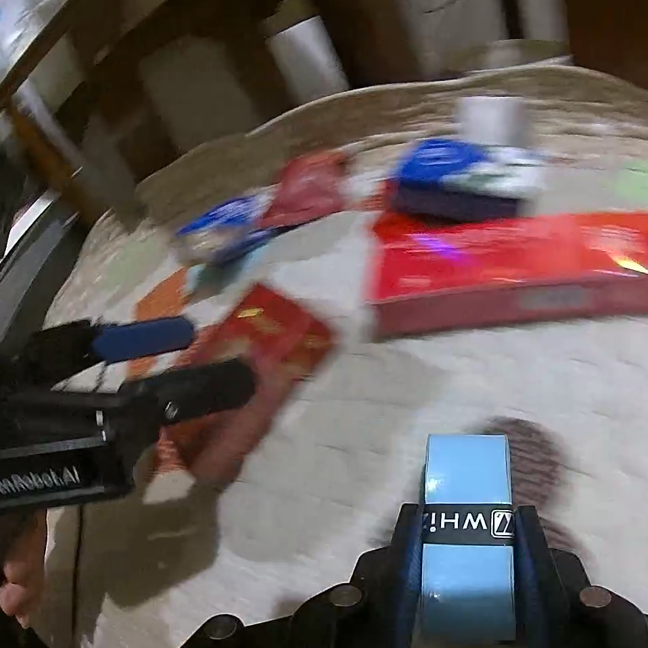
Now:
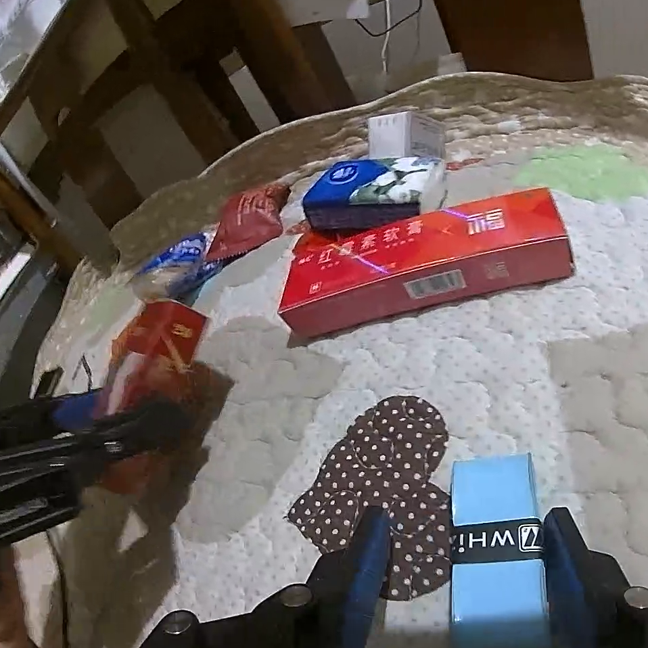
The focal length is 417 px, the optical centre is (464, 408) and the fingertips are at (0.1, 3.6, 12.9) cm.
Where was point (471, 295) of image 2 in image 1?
[580, 314]
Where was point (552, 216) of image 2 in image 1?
out of view
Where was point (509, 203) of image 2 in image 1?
[624, 222]
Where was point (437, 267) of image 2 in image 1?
[561, 282]
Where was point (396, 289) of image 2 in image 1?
[507, 298]
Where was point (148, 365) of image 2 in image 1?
[211, 346]
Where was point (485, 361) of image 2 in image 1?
[603, 391]
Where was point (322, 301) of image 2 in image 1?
[424, 299]
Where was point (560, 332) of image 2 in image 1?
out of view
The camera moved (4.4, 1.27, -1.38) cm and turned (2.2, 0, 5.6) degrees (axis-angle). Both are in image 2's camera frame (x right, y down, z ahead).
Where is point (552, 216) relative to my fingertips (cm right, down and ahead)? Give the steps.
In image 1: out of view, so can't triangulate
Estimated depth ~ 16.2 cm
Right of the camera ~ 3.8 cm
Down from the camera ~ -8.2 cm
Offset = (right, down, depth) - fingertips = (3.8, -8.2, 16.2) - (0.1, 3.6, 12.9) = (3.7, -11.8, 3.3) cm
Would closing now pinch that exact spot? no
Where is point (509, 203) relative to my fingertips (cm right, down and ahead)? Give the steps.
In image 1: (624, 222)
Lens distortion: too large to triangulate
Estimated depth ~ 17.1 cm
Right of the camera ~ 2.0 cm
Down from the camera ~ -9.2 cm
Offset = (right, down, depth) - fingertips = (2.0, -9.2, 17.1) - (0.1, 3.6, 12.9) = (1.9, -12.8, 4.2) cm
Would closing now pinch that exact spot? no
